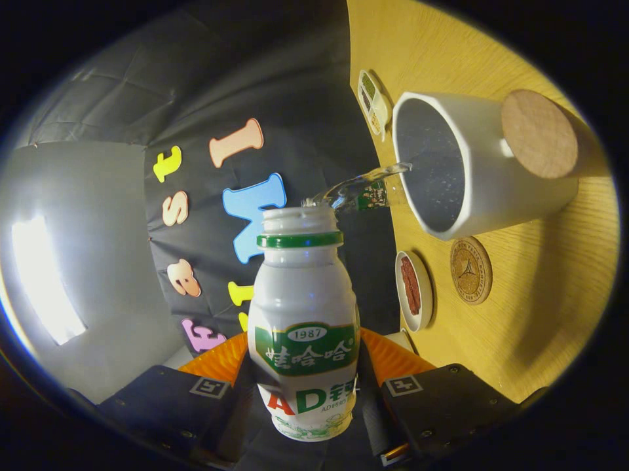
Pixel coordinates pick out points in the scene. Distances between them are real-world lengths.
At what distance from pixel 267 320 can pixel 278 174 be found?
0.81m

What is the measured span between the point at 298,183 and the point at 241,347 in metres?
0.76

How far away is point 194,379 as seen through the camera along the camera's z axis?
58 millimetres

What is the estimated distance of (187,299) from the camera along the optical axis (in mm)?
1017

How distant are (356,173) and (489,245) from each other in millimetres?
658

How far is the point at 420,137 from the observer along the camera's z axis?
0.10 m

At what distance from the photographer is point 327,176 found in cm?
76.9

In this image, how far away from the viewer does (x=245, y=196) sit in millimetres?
863

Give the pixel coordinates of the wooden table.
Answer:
[546, 314]

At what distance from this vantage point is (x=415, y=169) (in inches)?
4.20

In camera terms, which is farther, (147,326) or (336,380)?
(147,326)

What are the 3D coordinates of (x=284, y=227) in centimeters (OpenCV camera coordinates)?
(-1.3, -0.4, 9.4)

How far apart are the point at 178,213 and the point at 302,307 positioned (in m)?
1.16

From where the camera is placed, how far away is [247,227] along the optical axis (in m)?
0.88

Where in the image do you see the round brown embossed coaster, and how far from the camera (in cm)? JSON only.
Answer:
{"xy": [470, 270], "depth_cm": 17.4}

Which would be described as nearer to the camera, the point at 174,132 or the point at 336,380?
the point at 336,380

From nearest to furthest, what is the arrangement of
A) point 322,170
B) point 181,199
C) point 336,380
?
1. point 336,380
2. point 322,170
3. point 181,199

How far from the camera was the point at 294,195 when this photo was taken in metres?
0.81

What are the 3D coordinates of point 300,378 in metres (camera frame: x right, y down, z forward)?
(-0.006, 0.077, 0.080)
